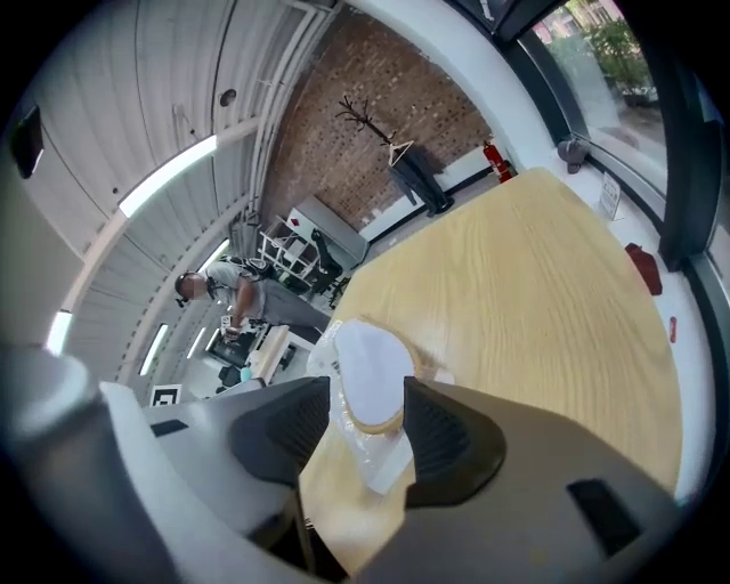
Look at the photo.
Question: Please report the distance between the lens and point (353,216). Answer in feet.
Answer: 10.1 feet from the camera.

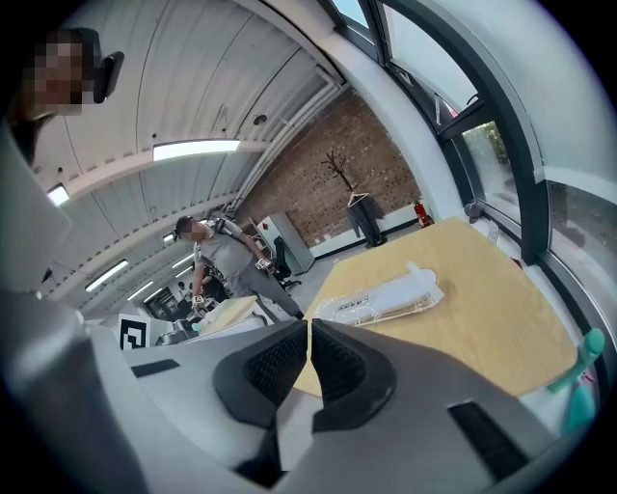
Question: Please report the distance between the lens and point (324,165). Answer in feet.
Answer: 8.4 feet from the camera.

